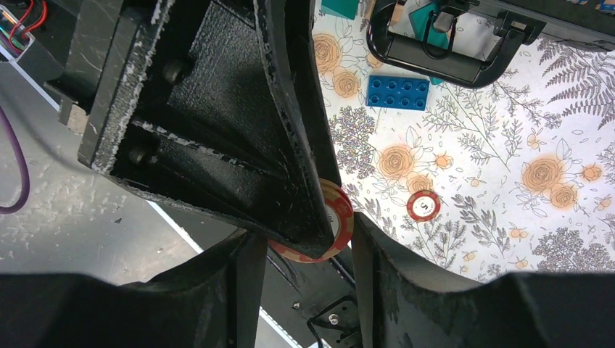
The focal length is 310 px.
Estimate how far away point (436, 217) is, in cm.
38.4
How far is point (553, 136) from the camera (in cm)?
35.0
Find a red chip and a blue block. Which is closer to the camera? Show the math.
Red chip: pixel (423, 204), depth ≈ 37.7 cm
Blue block: pixel (394, 92), depth ≈ 33.1 cm
Depths: 33.1 < 37.7
Answer: blue block
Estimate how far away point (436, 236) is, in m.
0.392
